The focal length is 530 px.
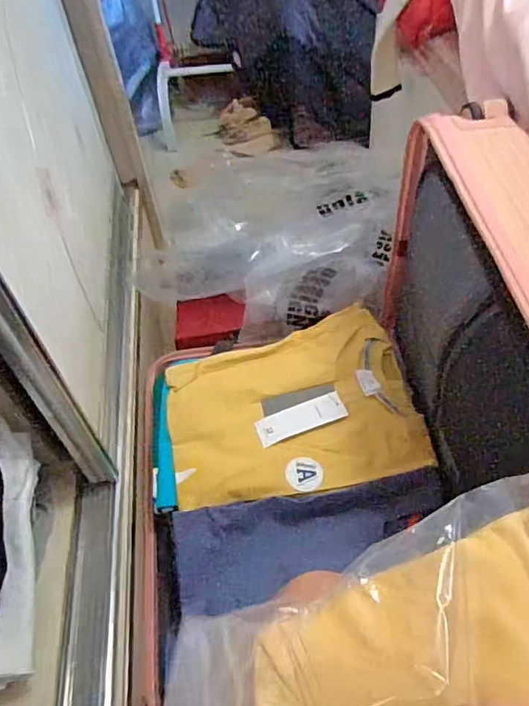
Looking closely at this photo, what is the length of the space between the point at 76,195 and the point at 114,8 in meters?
1.122

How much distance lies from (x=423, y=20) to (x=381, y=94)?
0.500 ft

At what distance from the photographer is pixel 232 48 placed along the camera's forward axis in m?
1.723

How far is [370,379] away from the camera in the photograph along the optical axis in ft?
2.463

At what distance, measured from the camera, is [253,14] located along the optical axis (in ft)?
5.588

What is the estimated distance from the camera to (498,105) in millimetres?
654

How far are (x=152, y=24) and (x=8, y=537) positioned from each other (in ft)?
5.501

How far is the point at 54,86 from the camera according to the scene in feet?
2.731

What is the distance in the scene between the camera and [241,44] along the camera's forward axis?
171.6cm

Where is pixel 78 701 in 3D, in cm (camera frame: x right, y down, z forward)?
(-19.1, 35.9, 51.9)

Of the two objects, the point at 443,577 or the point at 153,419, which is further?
the point at 153,419

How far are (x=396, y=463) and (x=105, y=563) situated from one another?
381 millimetres

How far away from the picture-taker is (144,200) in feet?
3.825

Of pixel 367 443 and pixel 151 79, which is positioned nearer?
pixel 367 443

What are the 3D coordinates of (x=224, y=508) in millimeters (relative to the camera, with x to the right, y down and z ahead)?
(-50, 199, 659)

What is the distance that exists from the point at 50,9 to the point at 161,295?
0.450 metres

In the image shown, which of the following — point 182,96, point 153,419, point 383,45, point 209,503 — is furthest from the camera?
point 182,96

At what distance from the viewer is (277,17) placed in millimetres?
1694

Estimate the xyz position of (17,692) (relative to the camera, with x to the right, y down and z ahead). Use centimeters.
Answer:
(-24.8, 34.2, 51.2)

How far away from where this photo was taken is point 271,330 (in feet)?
2.887

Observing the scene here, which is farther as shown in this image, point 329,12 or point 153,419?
point 329,12

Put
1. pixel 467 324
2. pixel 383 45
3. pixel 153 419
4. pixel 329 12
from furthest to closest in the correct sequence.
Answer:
pixel 329 12
pixel 383 45
pixel 153 419
pixel 467 324

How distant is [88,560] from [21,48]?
2.027ft
